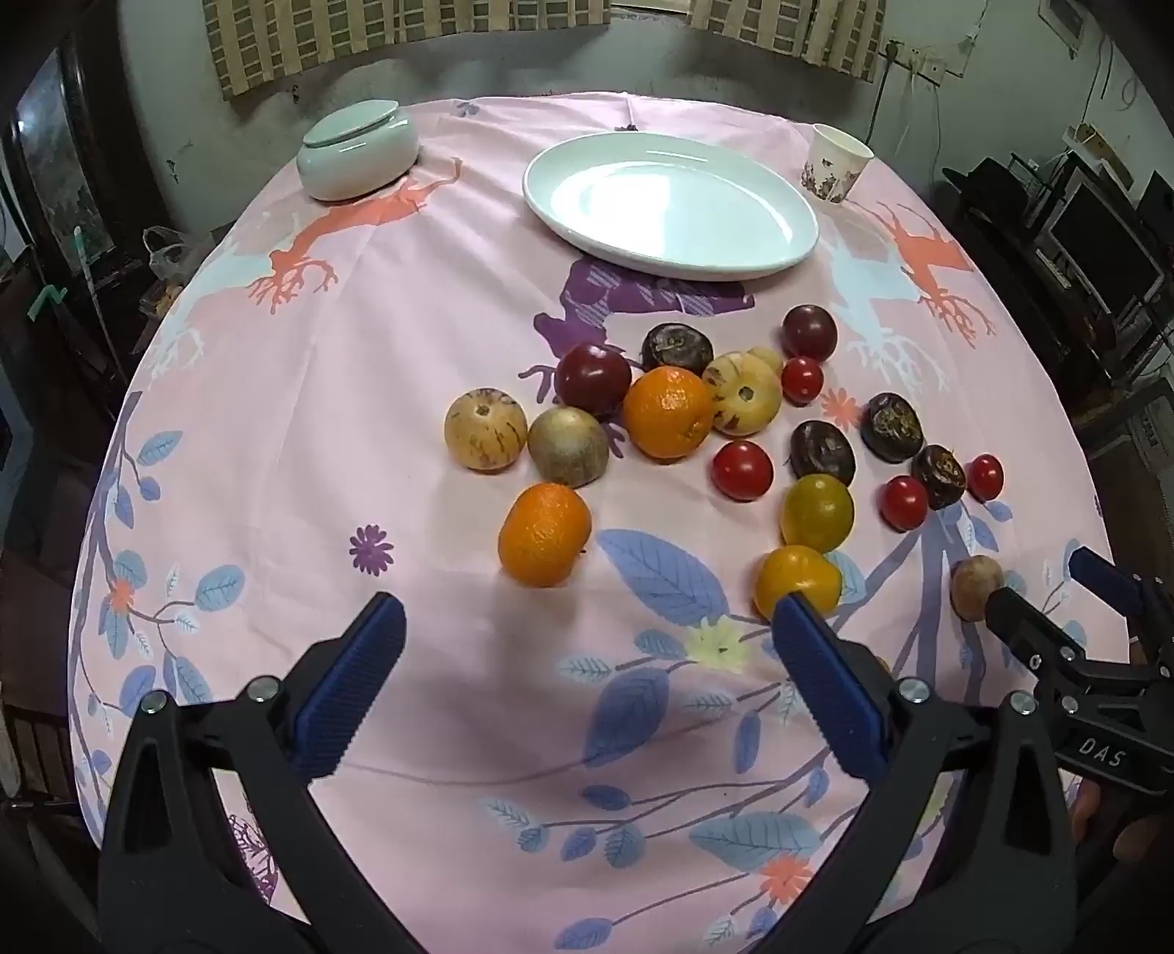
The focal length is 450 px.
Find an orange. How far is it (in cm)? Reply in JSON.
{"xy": [544, 534], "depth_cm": 18.3}
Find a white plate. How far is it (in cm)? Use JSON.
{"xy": [670, 207], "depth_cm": 35.2}
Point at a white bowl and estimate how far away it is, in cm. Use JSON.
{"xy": [356, 150], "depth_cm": 32.1}
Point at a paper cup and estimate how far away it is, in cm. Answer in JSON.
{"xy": [837, 157], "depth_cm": 32.6}
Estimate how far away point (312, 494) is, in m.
0.221
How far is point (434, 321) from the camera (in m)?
0.282
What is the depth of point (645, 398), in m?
0.218
